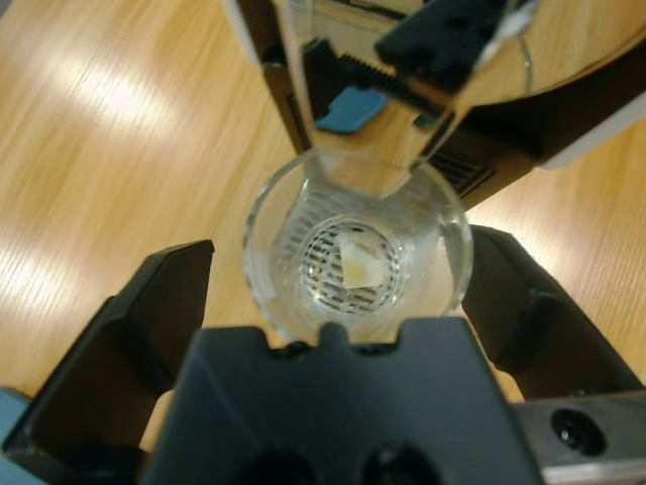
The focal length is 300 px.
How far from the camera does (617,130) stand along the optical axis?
6.6 centimetres

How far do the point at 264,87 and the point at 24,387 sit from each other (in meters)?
0.271

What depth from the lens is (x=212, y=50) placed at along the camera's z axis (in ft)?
0.738

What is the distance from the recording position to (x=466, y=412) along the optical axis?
47 mm

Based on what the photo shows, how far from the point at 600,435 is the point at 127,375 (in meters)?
0.101

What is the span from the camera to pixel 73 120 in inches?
8.76

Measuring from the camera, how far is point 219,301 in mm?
202

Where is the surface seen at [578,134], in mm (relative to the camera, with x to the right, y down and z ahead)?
(60, -31, 71)

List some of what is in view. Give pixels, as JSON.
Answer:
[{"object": "clear glass", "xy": [358, 259]}]

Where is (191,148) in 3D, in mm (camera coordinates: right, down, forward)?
(-100, -82, 216)

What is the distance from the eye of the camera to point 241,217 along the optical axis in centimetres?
20.8

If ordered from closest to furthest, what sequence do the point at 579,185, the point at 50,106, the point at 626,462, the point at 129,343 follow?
the point at 626,462 → the point at 129,343 → the point at 579,185 → the point at 50,106

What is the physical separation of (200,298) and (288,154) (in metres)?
0.138

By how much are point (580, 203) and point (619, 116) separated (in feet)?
0.572

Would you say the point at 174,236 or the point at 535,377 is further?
the point at 174,236

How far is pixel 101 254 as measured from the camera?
20.9 cm

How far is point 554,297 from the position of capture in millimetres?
75

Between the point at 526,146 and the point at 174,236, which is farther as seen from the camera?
the point at 174,236
